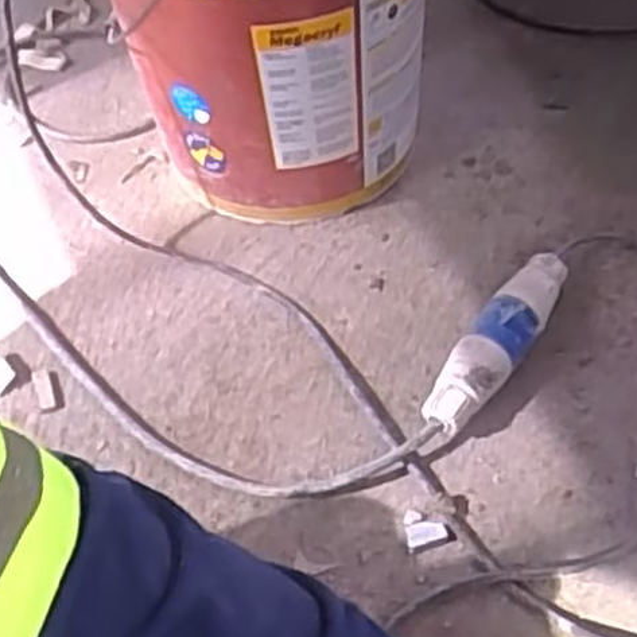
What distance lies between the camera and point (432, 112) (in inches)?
40.53

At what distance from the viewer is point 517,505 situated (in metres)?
0.700

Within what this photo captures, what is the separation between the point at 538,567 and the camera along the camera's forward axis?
25.93 inches

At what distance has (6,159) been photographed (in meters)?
1.015

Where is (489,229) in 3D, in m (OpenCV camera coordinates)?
(0.162, -0.084, 0.890)

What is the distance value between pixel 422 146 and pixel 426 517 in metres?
0.426

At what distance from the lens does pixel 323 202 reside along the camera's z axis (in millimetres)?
896

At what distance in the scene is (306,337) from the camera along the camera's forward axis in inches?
32.19

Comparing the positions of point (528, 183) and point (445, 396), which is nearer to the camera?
point (445, 396)

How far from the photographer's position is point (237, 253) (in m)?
0.890

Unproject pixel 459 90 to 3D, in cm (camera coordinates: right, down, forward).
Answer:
(15.5, -24.8, 103.8)

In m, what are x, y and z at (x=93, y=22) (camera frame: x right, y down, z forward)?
(-0.254, -0.337, 1.124)

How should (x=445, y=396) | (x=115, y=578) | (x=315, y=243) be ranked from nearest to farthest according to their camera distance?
(x=115, y=578), (x=445, y=396), (x=315, y=243)

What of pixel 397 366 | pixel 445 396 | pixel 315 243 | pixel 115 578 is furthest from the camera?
pixel 315 243

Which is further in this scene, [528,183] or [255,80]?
[528,183]

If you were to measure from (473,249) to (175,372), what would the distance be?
292 mm

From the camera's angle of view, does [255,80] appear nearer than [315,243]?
Yes

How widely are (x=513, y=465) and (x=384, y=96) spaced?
340 millimetres

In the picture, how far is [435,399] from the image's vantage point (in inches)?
28.33

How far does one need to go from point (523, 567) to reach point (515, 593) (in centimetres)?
2.0

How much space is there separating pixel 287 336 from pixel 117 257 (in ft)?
0.632

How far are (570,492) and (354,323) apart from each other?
240mm

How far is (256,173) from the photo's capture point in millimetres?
860
